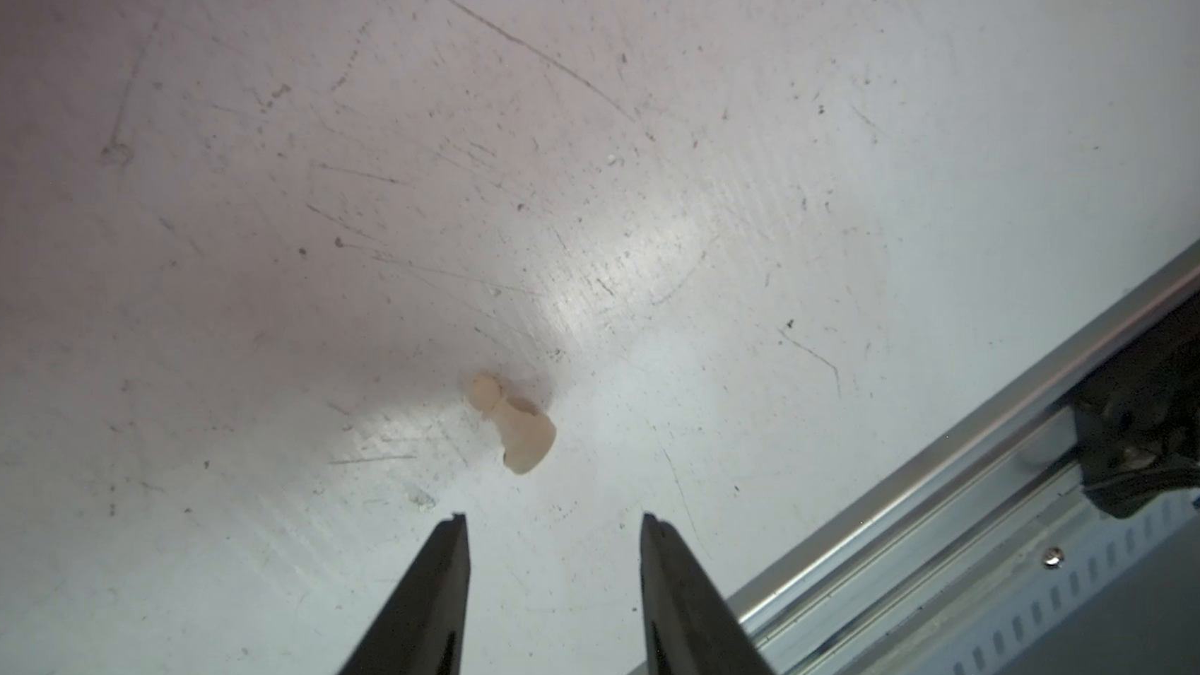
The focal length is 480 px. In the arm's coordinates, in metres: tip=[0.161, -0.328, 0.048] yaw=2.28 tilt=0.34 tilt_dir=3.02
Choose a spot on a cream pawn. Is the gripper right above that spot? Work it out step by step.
Cream pawn: at (516, 426)
Where the gripper would land: (516, 443)
Offset right in the picture ≈ 0.000 m
Offset up in the picture ≈ 0.005 m
Picture right, in the arm's axes = (cos(yaw), sin(yaw)) = (cos(2.28), sin(2.28)) = (-0.651, 0.759)
Picture up, in the arm's axes = (-sin(yaw), cos(yaw)) = (-0.759, -0.651)
Move = offset right * picture right + offset up * picture up = 0.000 * (-0.651, 0.759) + 0.005 * (-0.759, -0.651) = (-0.004, -0.003) m
Goal = tip + move = (0.161, -0.328) + (-0.004, -0.003) = (0.157, -0.331) m
Length of the move = sqrt((-0.004)^2 + (-0.003)^2) = 0.005 m
Lined up (within 0.02 m)? 0.005 < 0.02, so yes
